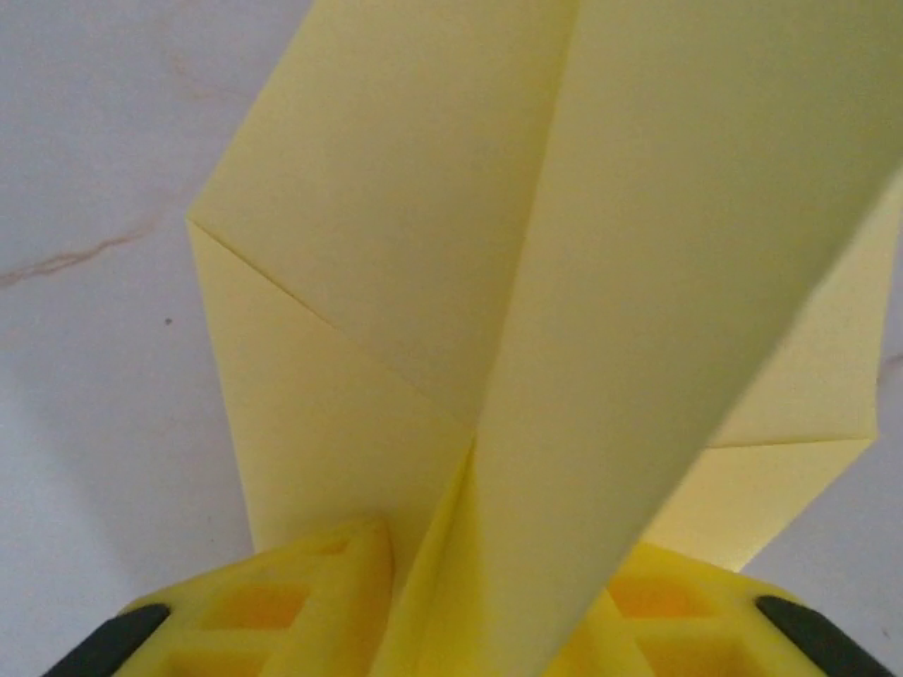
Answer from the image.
Question: On the wrist camera, does the arm need to shift up or down to be pointed dead at the paper near (443, 261)?
Answer: up

